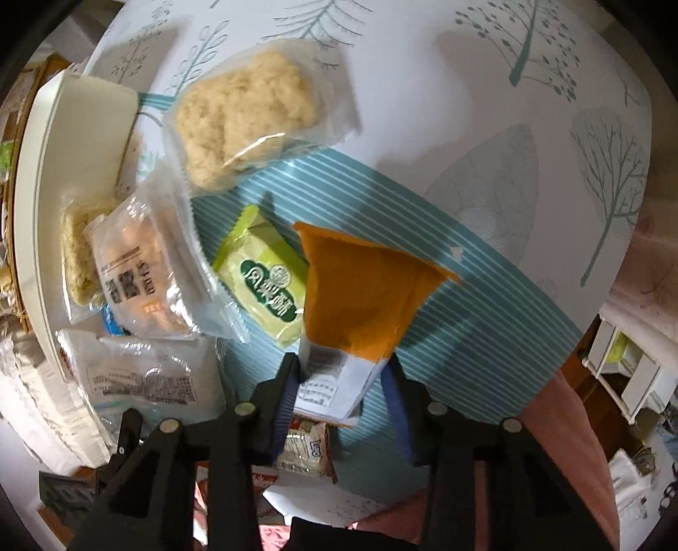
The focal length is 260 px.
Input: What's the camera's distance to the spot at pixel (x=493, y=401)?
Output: roughly 13.4 centimeters
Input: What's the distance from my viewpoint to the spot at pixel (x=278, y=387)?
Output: roughly 9.1 centimeters
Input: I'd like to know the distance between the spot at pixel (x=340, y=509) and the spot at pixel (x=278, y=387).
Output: roughly 23.9 centimeters
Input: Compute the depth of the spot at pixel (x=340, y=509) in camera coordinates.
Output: roughly 21.3 centimeters
